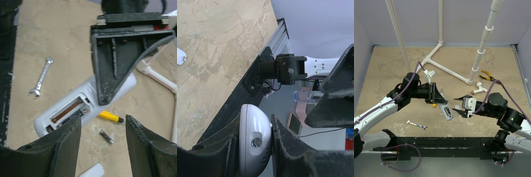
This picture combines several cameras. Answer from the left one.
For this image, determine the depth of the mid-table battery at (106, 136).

0.401 m

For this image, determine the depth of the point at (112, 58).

0.188 m

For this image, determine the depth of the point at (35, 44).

0.476 m

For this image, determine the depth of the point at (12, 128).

0.349 m

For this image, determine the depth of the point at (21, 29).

0.486 m

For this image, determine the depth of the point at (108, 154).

0.386 m

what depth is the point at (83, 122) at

0.198 m

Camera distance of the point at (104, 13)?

0.204 m

